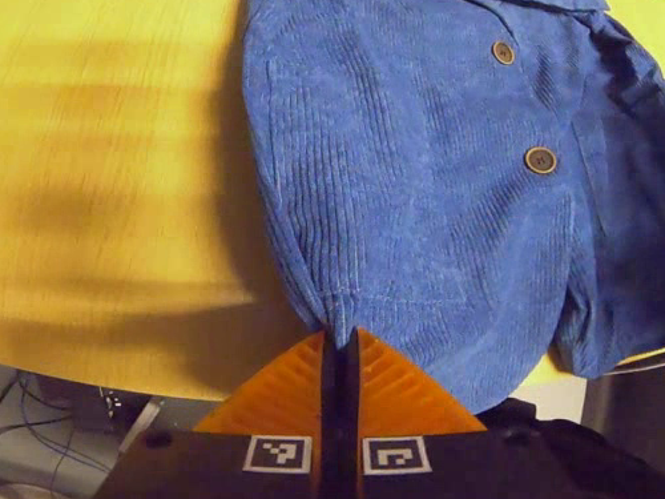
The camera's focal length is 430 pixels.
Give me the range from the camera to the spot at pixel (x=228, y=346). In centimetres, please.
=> around 21.6 centimetres
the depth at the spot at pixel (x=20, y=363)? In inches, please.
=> around 7.3 inches
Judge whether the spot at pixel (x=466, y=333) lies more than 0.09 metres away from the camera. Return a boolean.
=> true
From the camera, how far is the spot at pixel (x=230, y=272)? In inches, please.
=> around 8.8 inches
